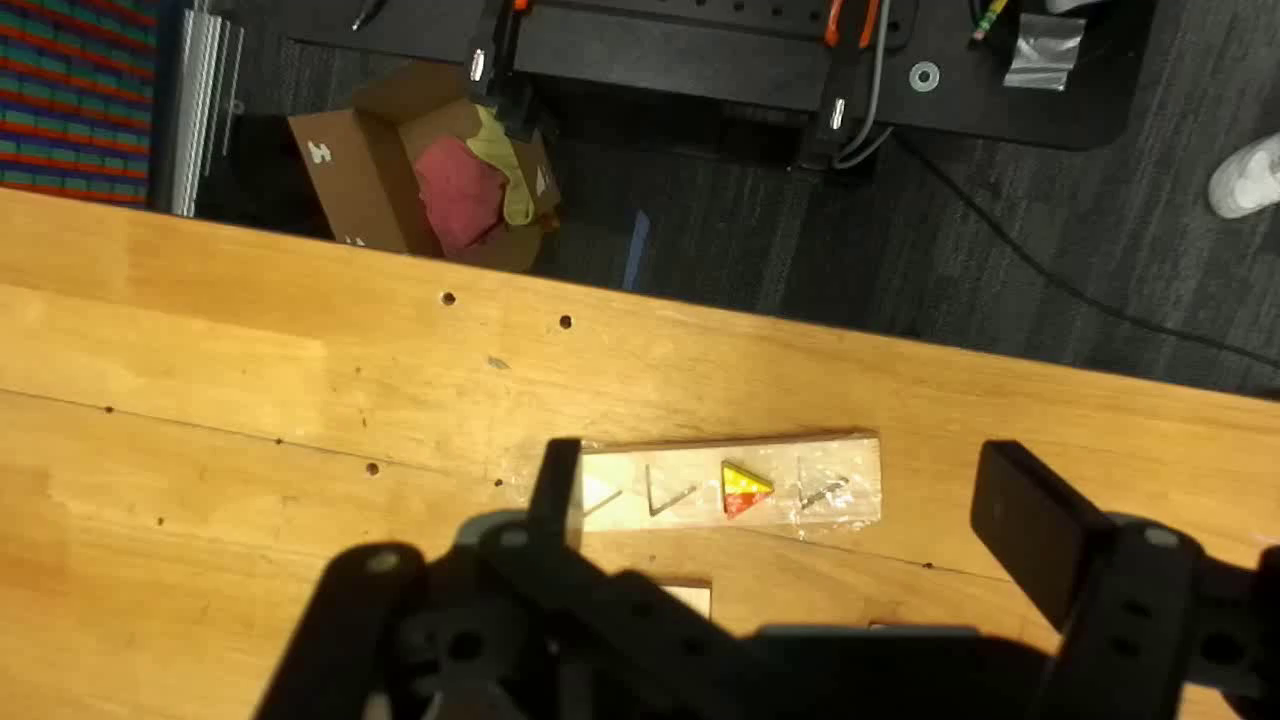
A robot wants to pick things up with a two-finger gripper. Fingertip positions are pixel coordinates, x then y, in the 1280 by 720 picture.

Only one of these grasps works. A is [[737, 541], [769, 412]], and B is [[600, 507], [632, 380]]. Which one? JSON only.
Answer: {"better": "A", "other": "finger_hits_object"}

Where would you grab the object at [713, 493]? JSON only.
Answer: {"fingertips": [[733, 422], [738, 536]]}

